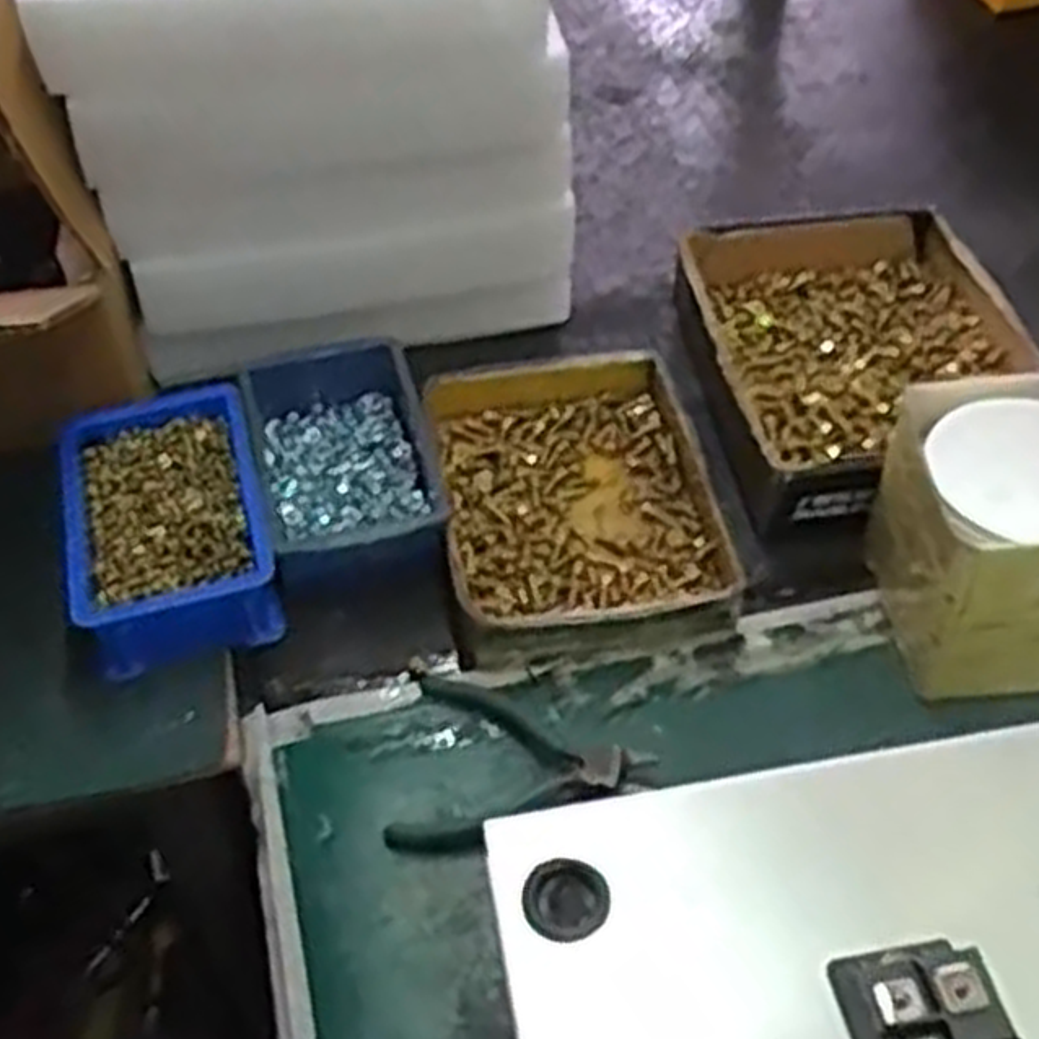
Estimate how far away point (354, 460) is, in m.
0.674
